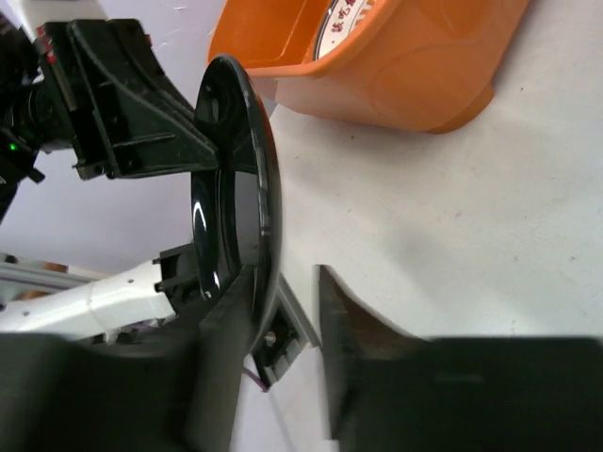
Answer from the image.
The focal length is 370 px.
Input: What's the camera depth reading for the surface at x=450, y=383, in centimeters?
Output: 3.0 centimetres
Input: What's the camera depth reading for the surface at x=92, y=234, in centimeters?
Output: 72.4 centimetres
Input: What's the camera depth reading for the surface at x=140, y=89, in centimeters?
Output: 23.6 centimetres
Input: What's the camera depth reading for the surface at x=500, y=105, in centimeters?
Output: 33.3 centimetres
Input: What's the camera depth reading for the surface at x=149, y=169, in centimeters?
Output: 25.3 centimetres
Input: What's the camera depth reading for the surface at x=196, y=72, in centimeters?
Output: 63.9 centimetres
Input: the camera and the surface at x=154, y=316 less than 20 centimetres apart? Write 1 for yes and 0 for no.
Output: 0
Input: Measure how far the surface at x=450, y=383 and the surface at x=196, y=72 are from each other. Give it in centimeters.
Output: 70.2 centimetres
